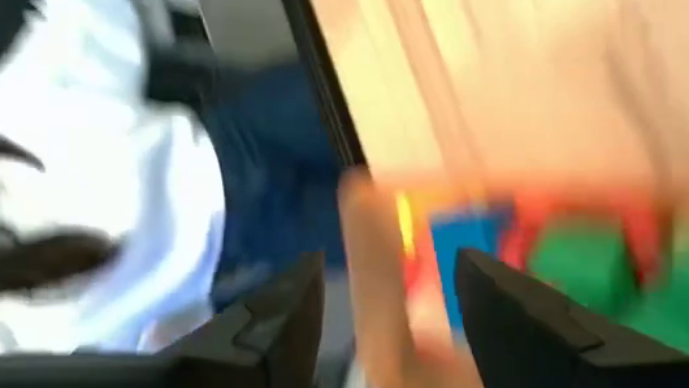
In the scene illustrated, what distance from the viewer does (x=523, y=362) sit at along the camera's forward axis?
6.8cm

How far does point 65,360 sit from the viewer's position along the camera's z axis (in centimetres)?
3.6

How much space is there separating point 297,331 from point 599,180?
183 mm

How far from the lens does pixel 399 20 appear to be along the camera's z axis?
0.27 metres

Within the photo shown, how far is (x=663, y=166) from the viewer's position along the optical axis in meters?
0.17

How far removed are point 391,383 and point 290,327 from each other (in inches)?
8.14

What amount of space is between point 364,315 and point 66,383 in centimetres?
22.9

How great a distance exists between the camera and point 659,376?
4.0 centimetres

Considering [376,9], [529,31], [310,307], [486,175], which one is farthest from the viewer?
[376,9]

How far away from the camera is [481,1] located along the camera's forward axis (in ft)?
0.73

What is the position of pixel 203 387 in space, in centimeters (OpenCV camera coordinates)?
(-1.2, 1.6, 3.5)

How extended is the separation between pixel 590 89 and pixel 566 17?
1.40 inches

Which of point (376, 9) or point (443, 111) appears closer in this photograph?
point (443, 111)

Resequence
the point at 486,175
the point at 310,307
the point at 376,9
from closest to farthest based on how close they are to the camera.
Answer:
the point at 310,307, the point at 486,175, the point at 376,9

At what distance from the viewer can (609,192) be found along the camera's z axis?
0.19m

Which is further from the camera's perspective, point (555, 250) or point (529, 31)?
point (529, 31)

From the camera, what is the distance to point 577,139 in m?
0.20

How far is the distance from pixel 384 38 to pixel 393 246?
5.42 inches

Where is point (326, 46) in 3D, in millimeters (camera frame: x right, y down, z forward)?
(-13, -114, 326)

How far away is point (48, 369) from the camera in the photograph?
0.04 meters

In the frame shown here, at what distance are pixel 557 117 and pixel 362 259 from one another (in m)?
0.13

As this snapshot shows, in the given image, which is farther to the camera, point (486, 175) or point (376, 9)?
point (376, 9)

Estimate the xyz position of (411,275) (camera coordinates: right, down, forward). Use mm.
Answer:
(39, 46, 240)
